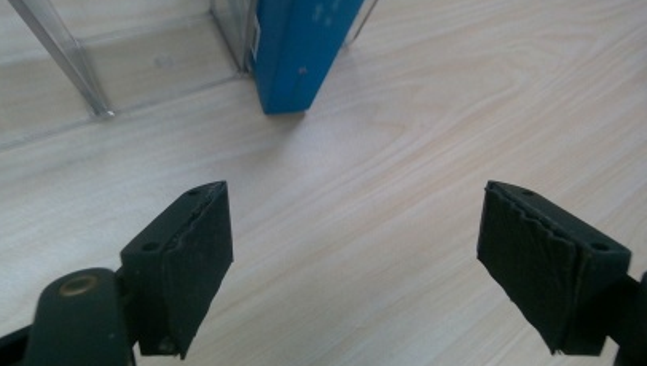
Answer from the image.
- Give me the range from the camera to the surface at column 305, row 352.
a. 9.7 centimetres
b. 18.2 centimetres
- b
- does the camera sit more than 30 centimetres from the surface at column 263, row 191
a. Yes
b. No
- b
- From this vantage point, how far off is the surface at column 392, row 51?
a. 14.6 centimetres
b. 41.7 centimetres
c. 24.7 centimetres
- c
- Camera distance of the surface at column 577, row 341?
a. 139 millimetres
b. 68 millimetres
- b
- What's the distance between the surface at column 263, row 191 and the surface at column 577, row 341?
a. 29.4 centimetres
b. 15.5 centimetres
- b
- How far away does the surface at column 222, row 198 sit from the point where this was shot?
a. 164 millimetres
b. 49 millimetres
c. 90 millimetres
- c
